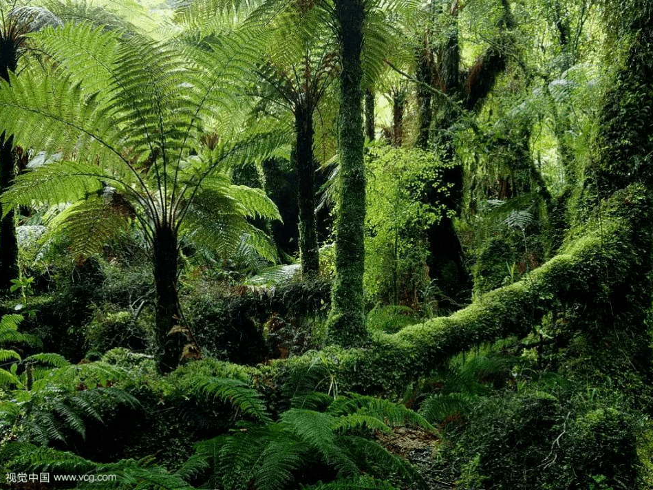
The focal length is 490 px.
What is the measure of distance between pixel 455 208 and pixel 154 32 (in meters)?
5.49

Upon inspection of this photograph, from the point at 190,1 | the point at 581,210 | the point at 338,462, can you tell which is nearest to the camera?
the point at 338,462

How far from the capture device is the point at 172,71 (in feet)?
11.3

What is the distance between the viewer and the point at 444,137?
19.1 feet

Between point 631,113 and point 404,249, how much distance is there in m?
2.71

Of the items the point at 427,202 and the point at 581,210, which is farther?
the point at 427,202

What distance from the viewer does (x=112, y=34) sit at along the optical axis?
336 centimetres

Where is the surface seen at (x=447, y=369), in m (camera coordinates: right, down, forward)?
(0.79, 0.81, 3.23)

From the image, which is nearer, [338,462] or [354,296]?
[338,462]

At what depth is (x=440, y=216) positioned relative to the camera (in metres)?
5.43

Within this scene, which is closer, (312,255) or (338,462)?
(338,462)

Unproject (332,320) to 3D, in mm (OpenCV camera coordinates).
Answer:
(43, 531, 3455)

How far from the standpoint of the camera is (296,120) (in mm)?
5533

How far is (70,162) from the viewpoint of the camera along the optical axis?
3.40m

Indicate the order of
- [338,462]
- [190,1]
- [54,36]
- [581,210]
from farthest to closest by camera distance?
[190,1], [581,210], [54,36], [338,462]

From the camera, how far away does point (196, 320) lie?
17.3 feet

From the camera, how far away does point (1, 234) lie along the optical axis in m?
5.99

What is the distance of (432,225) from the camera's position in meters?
6.14

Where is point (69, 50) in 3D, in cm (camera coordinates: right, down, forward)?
(-174, -131, 327)

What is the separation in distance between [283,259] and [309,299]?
482cm

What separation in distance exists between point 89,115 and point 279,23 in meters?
1.63

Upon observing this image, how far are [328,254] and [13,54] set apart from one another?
15.3ft

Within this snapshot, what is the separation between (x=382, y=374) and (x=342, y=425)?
0.93 m
